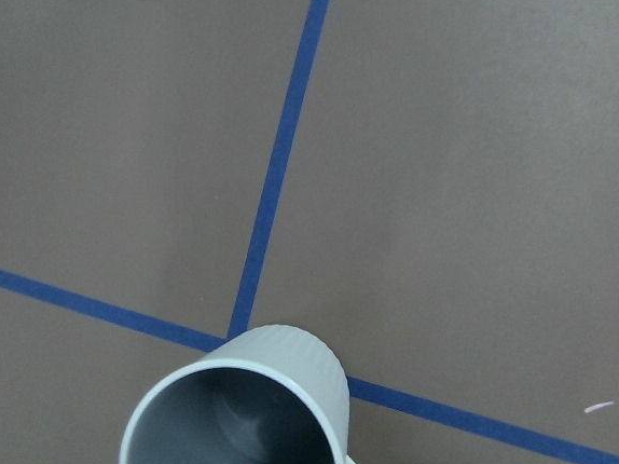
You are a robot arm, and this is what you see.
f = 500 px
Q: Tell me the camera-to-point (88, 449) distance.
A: 279 millimetres.
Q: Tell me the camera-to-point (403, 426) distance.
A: 260 millimetres.
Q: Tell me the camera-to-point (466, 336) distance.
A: 257 millimetres.
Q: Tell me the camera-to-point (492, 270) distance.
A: 255 millimetres.
